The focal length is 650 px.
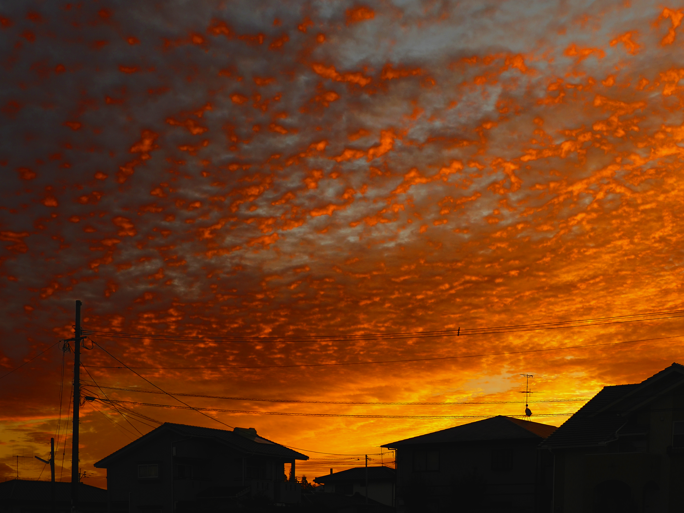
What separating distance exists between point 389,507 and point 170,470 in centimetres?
2416

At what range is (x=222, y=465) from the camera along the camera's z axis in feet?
177

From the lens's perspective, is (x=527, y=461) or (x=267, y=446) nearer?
(x=527, y=461)

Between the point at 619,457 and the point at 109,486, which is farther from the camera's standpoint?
the point at 109,486

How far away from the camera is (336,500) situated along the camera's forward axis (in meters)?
65.7

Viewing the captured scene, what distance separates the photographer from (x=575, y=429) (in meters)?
38.8

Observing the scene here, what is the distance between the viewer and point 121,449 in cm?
5459

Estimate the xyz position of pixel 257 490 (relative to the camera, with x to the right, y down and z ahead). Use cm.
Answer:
(-676, 1867, 5206)

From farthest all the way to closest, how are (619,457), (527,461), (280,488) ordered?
(280,488) → (527,461) → (619,457)

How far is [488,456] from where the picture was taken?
48.5 meters

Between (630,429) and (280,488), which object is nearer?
(630,429)

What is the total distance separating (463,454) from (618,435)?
15.8m

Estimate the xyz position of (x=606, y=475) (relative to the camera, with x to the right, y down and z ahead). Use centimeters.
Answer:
(1332, 1103, 3291)

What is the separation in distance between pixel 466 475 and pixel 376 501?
3067cm

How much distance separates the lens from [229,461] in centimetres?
5378

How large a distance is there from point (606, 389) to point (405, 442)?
16.7 meters

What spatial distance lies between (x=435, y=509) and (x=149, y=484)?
2296 cm

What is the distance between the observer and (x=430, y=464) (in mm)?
51000

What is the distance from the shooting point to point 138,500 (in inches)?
2079

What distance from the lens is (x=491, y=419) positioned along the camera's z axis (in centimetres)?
5278

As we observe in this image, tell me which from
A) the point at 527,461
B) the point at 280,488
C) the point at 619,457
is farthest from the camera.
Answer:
the point at 280,488

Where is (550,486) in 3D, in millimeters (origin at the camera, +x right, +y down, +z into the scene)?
(14524, 16084, 45562)

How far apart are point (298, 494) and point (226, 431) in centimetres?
859
